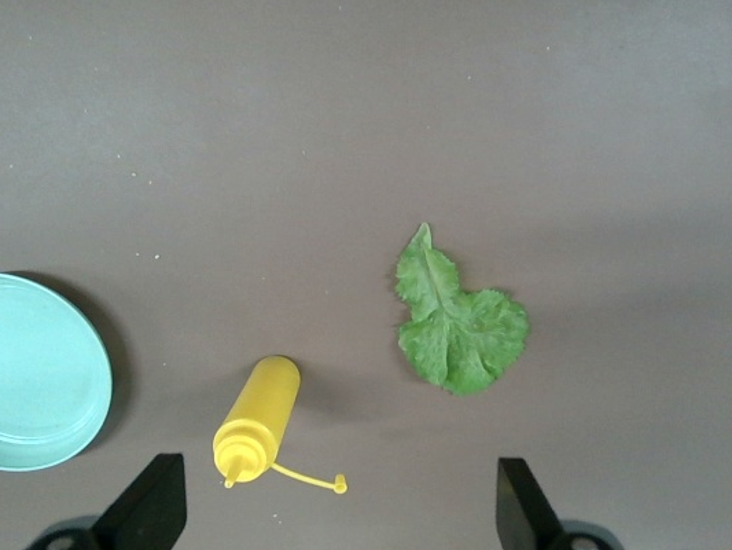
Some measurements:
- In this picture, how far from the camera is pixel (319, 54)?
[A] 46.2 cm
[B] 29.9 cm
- A
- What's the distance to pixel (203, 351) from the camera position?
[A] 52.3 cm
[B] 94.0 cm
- A
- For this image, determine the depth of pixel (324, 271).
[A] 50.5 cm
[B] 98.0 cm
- A
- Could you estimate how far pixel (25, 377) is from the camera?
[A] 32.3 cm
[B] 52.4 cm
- B
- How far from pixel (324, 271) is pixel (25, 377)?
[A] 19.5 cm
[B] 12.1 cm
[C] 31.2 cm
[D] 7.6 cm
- C
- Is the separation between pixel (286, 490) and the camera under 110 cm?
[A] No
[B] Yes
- B
